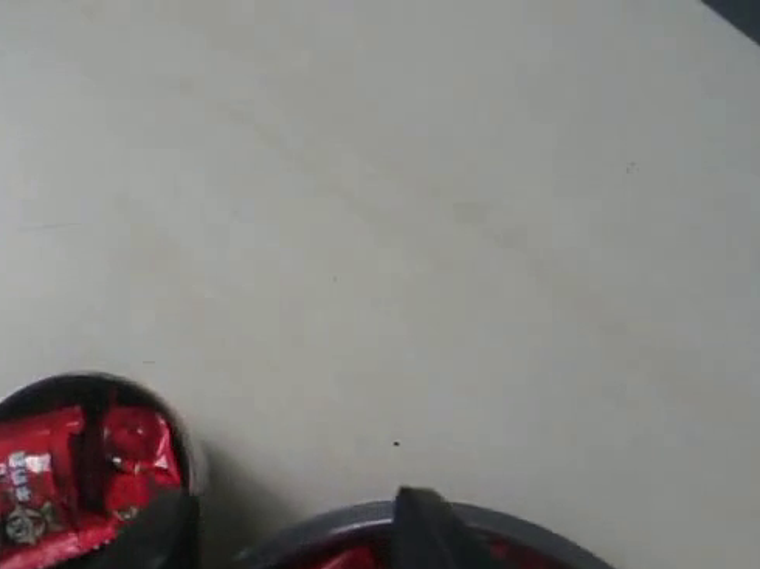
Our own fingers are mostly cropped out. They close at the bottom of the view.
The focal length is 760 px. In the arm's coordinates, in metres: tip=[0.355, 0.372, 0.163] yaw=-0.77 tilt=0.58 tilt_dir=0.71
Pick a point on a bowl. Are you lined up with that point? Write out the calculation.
Bowl: at (92, 391)
Spot straight below the gripper: (258, 523)
Error right in the picture ≈ -0.053 m
Error up in the picture ≈ 0.039 m
Picture right, in the arm's axes = (cos(yaw), sin(yaw)) = (cos(-0.77), sin(-0.77)) = (0.718, -0.696)
Picture up, in the arm's axes = (-sin(yaw), cos(yaw)) = (0.696, 0.718)
Move = error right × picture right + error up × picture up = -0.053 × (0.718, -0.696) + 0.039 × (0.696, 0.718) = (-0.011, 0.065) m
Goal = tip + move = (0.355, 0.372) + (-0.011, 0.065) = (0.344, 0.437) m
Length of the move = √((-0.011)² + 0.065²) = 0.066 m
Lined up (within 0.02 m)? 0.066 ≥ 0.02, so no
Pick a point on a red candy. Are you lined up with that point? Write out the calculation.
Red candy: at (22, 453)
Spot straight below the gripper: (258, 523)
Error right in the picture ≈ -0.069 m
Error up in the picture ≈ 0.019 m
Picture right, in the arm's axes = (cos(yaw), sin(yaw)) = (cos(-0.77), sin(-0.77)) = (0.718, -0.696)
Picture up, in the arm's axes = (-sin(yaw), cos(yaw)) = (0.696, 0.718)
Move = error right × picture right + error up × picture up = -0.069 × (0.718, -0.696) + 0.019 × (0.696, 0.718) = (-0.036, 0.062) m
Goal = tip + move = (0.355, 0.372) + (-0.036, 0.062) = (0.319, 0.434) m
Length of the move = √((-0.036)² + 0.062²) = 0.072 m
Lined up (within 0.02 m)? 0.072 ≥ 0.02, so no
